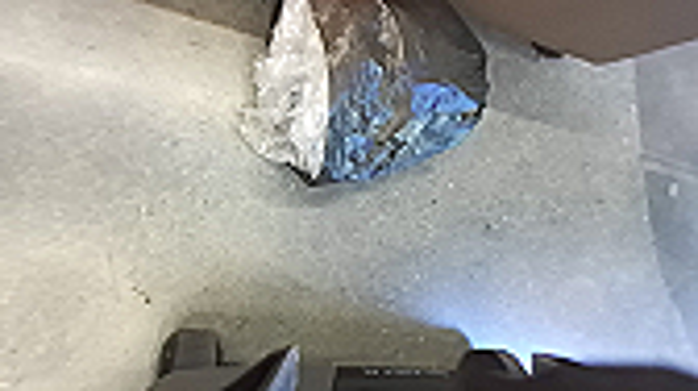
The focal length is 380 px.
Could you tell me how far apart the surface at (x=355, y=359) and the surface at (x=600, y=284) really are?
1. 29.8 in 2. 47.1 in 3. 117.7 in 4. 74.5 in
1. 29.8 in

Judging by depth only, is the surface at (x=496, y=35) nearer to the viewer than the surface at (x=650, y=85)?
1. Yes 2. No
1. Yes

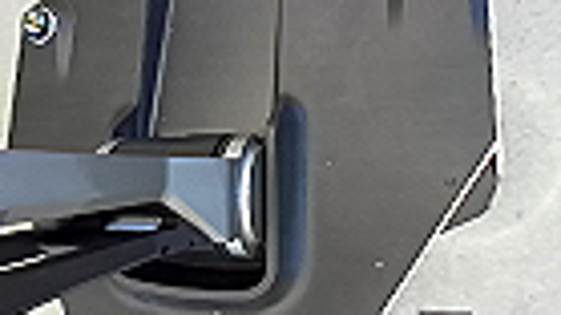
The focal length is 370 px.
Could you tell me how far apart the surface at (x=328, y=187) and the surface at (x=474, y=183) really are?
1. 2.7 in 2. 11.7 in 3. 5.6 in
3. 5.6 in

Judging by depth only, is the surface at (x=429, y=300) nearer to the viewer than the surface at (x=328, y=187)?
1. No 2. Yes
1. No

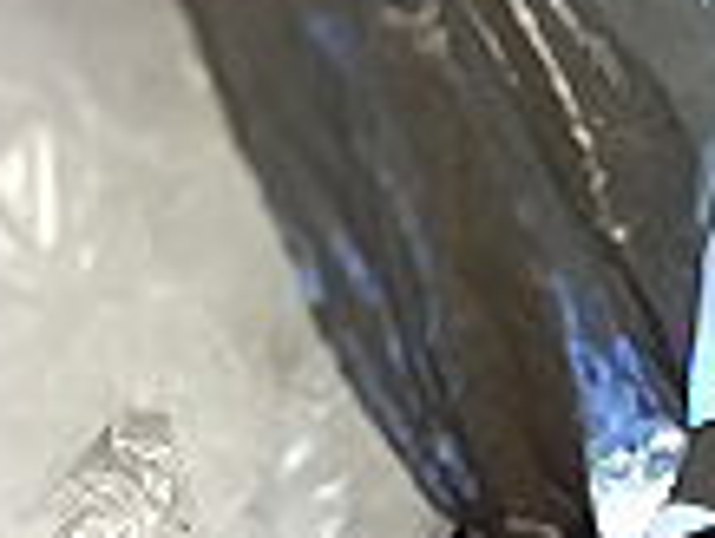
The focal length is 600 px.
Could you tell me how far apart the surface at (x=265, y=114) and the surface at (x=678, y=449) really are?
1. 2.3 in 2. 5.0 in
2. 5.0 in

